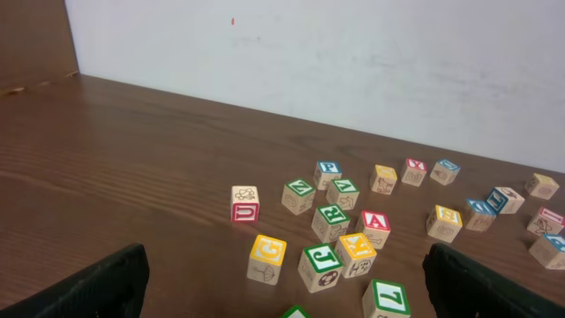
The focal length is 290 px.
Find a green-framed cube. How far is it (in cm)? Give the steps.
Location: (298, 191)
Opposite edges: (294, 213), (301, 178)
Size in pixels = √((301 − 294)² + (213 − 178)²) = 36 px
Actual size ≈ 4.5 cm
Distance from the camera = focal length × actual size ÷ size in pixels = 290 × 4.5 ÷ 36 = 36.2 cm
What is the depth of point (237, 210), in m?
0.324
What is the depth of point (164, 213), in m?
0.328
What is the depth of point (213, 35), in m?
0.572
